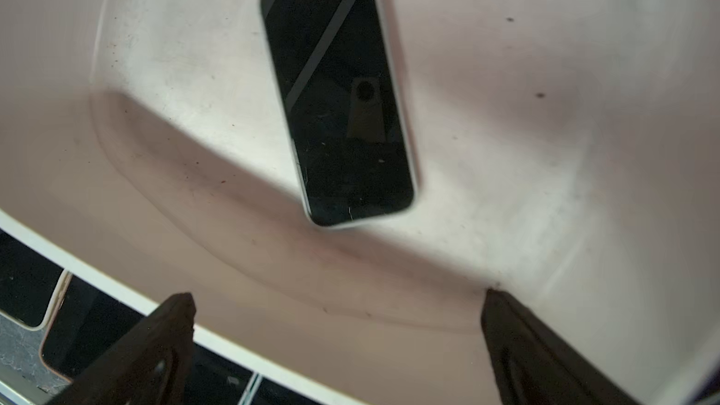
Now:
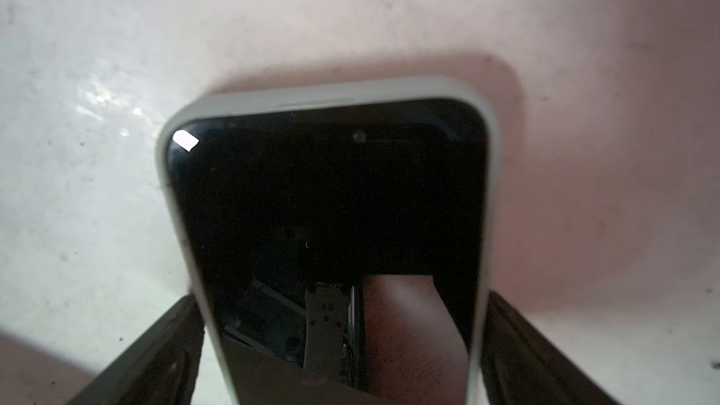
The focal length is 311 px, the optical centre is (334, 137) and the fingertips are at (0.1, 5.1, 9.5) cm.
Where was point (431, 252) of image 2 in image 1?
[363, 41]
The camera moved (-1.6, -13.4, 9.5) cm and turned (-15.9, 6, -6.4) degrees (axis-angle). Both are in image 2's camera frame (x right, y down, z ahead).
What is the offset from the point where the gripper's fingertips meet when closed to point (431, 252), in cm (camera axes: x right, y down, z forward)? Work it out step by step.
Match in image 1: (363, 41)
Lens distortion: small
Corrected for the turn = (363, 41) rotated by (15.9, -6, 6.4) degrees = (349, -61)
Disparity in y = -61 − 252 = -313 px
Pixels from centre = -61 − 137 = -198 px
Depth = (focal length × move down − pixels from centre × move ahead) / disparity = (311 × (-13.4) − (-198) × 9.5) / (-313) = (-4167.4 − (-1881)) / (-313) = -2286.4 / (-313) = 7.3 cm
Right of the camera ≈ 2.3 cm
Down from the camera ≈ 2.5 cm
From the fingertips = (right, down, depth) − fingertips = (2.3, 2.5, 7.3) − (0.1, 5.1, 9.5) = (2.2, -2.6, -2.2) cm
Between the fingers? no
